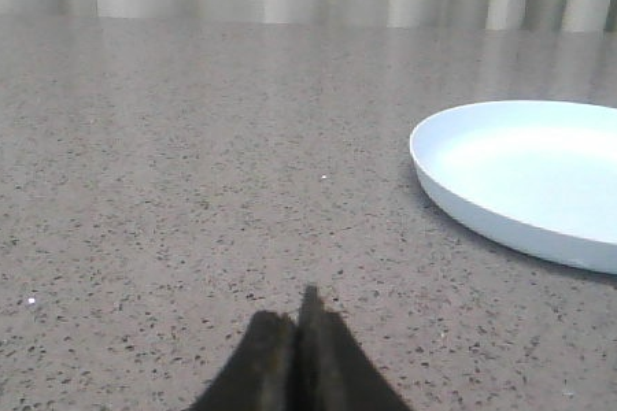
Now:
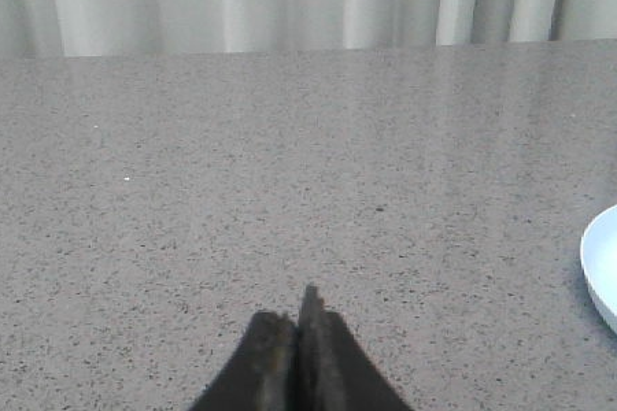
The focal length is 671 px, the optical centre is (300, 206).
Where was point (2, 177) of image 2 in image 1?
[19, 99]
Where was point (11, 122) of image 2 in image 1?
[36, 61]
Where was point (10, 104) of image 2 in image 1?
[37, 49]
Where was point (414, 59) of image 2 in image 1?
[463, 38]
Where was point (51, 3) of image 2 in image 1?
out of view
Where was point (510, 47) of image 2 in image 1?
[564, 36]
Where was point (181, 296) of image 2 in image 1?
[203, 200]
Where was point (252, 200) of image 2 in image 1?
[287, 130]
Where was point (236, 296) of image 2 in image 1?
[265, 204]
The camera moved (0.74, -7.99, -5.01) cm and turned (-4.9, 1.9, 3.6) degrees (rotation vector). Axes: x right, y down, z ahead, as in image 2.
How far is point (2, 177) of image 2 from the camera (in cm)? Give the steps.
Match in image 1: (19, 99)
Lens distortion: small
Without the rotation = (19, 99) rotated by (4.9, -1.9, -3.6) degrees = (-21, 56)
Disparity in y = 56 - 177 = -121 px
Pixels from centre = 56 - 206 = -150 px
Depth = (focal length * move down - pixels from centre * move ahead) / disparity = (671 * (-7.99) - (-150) * (-5.01)) / (-121) = (-5361.29 - 751.5) / (-121) = -6112.79 / (-121) = 50.5 cm
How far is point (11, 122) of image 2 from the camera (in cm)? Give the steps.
Match in image 1: (36, 61)
Lens distortion: small
Without the rotation = (36, 61) rotated by (4.9, -1.9, -3.6) degrees = (-7, 16)
Disparity in y = 16 - 122 = -106 px
Pixels from centre = 16 - 206 = -190 px
Depth = (focal length * move down - pixels from centre * move ahead) / disparity = (671 * (-7.99) - (-190) * (-5.01)) / (-106) = (-5361.29 - 951.9) / (-106) = -6313.19 / (-106) = 59.6 cm
